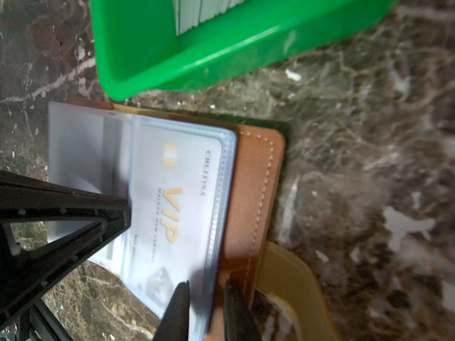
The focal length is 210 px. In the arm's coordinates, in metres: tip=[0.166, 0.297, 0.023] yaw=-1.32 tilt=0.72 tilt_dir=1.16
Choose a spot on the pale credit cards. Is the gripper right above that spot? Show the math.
Pale credit cards: pixel (232, 1)
Spot straight below the gripper: (203, 293)
Gap right in the image ~ 0.014 m
Gap up in the image ~ 0.113 m
Image right, in the arm's axes = (cos(yaw), sin(yaw)) = (cos(-1.32), sin(-1.32)) = (0.248, -0.969)
Image up, in the arm's axes = (-sin(yaw), cos(yaw)) = (0.969, 0.248)
Move = gap right * image right + gap up * image up = 0.014 * (0.248, -0.969) + 0.113 * (0.969, 0.248) = (0.113, 0.014) m
Goal = tip + move = (0.166, 0.297) + (0.113, 0.014) = (0.279, 0.311) m
Distance to move = sqrt(0.113**2 + 0.014**2) = 0.114 m
Lined up (within 0.02 m)? 0.114 >= 0.02, so no
